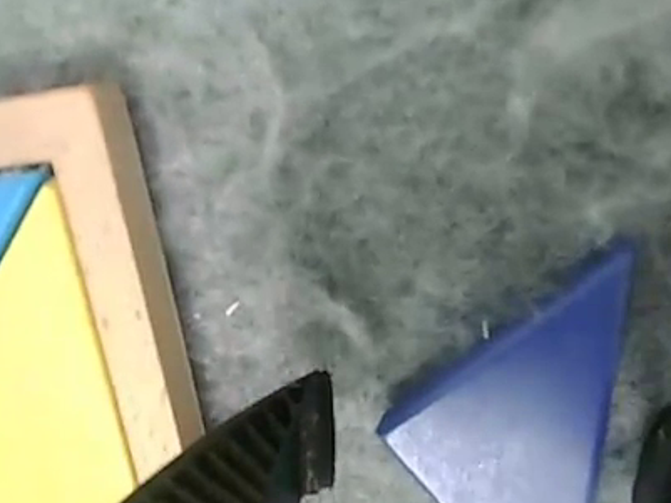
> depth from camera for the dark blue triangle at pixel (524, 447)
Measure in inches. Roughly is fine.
The dark blue triangle at pixel (524, 447) has a depth from the camera of 5 inches.
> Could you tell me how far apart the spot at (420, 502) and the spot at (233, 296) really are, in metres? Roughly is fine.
The distance of the spot at (420, 502) from the spot at (233, 296) is about 0.05 metres.
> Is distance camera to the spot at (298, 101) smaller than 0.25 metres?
yes
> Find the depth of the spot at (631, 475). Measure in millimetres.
From the viewpoint of this photo, the spot at (631, 475) is 125 millimetres away.
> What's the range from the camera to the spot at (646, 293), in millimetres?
The depth of the spot at (646, 293) is 115 millimetres.
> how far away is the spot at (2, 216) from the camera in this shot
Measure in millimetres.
The range from the camera to the spot at (2, 216) is 134 millimetres.
